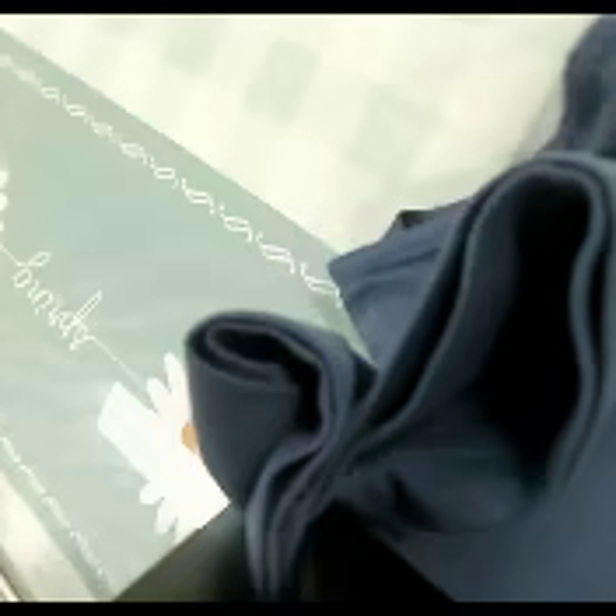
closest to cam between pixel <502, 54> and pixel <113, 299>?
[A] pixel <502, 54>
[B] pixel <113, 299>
A
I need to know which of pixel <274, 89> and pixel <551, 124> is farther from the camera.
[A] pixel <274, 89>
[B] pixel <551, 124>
A
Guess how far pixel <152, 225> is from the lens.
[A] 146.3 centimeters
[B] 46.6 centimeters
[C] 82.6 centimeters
B
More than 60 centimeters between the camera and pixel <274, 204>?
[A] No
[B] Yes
A
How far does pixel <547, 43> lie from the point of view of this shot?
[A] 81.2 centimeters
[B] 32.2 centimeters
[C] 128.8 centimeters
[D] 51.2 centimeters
B
